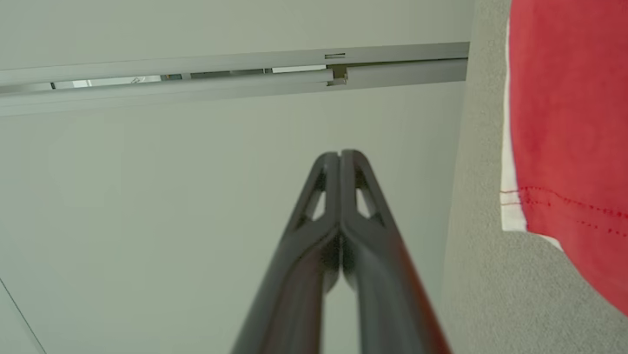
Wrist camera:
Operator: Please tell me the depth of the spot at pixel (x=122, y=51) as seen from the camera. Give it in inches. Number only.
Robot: 25.9
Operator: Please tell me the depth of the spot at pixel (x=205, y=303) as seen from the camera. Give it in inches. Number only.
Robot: 38.2
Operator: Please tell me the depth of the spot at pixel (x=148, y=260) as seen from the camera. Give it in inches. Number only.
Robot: 34.7
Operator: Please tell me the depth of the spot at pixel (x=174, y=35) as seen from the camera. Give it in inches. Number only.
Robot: 25.6
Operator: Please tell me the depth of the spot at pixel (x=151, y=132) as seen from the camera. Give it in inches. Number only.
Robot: 28.5
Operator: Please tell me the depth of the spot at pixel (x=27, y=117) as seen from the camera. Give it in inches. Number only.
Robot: 27.1
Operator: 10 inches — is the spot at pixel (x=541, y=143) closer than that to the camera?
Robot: yep
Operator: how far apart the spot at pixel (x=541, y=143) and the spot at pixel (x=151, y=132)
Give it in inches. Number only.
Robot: 26.8
